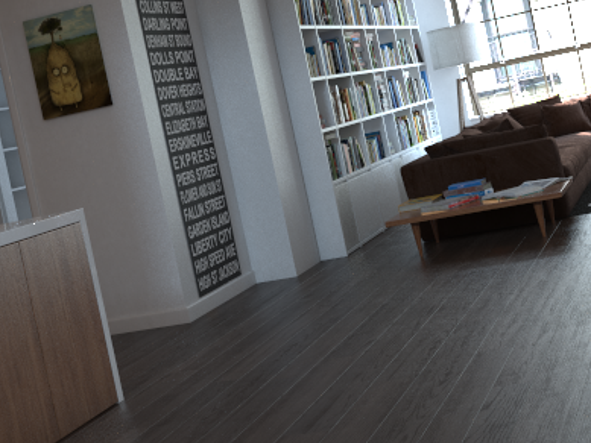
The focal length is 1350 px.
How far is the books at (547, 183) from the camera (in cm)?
879.9
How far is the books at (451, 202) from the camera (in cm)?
868.7
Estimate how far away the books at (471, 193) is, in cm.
903.7
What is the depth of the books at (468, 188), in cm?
904.2
